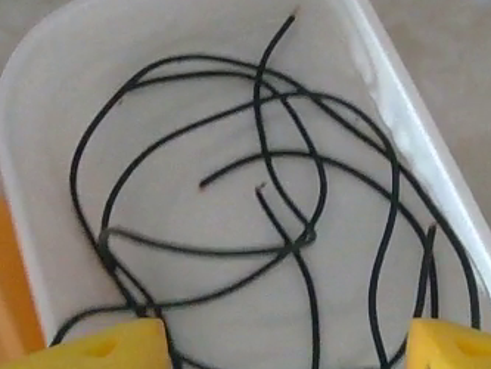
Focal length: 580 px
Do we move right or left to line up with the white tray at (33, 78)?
Left

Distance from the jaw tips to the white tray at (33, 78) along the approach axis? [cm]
16.9 cm

